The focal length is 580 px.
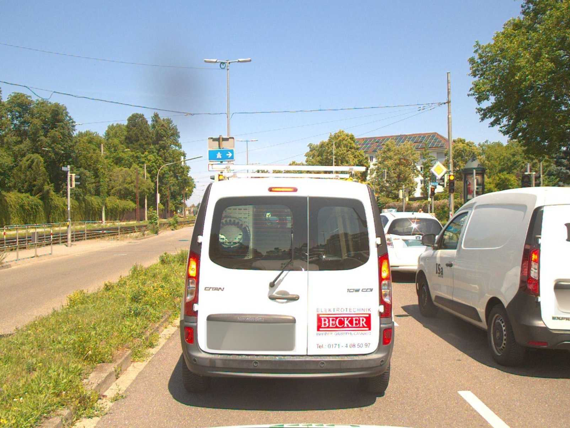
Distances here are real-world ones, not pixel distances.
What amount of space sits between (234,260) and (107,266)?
13.0m

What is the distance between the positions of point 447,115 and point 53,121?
45.7 meters

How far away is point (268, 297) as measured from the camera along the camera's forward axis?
171 inches

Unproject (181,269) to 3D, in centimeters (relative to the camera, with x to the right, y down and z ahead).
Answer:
(-228, 116, 1271)

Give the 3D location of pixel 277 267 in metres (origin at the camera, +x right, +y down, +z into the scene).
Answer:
(-0.06, 0.39, 4.36)

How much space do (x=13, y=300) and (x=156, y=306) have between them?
3944mm

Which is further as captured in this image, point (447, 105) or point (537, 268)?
point (447, 105)

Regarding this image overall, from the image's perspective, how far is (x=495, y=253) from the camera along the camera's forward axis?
245 inches

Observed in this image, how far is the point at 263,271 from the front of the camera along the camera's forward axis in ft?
14.4

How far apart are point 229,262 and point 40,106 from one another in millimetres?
70115

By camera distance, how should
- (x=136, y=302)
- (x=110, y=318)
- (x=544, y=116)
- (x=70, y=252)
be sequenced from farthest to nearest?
1. (x=544, y=116)
2. (x=70, y=252)
3. (x=136, y=302)
4. (x=110, y=318)

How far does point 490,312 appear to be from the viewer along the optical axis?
6.34 metres

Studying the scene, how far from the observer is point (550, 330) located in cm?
532

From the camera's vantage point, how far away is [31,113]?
65692mm

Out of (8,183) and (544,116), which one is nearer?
(544,116)

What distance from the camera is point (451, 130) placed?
40.6 metres

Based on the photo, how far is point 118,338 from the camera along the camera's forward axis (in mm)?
6113

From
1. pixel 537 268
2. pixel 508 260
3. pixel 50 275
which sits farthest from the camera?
pixel 50 275

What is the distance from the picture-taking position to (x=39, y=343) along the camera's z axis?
5.79 m

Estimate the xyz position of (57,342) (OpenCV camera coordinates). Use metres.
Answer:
(-2.27, 1.23, 5.76)

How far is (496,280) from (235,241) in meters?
3.01

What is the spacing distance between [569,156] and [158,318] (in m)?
60.2

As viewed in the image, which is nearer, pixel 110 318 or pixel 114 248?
pixel 110 318
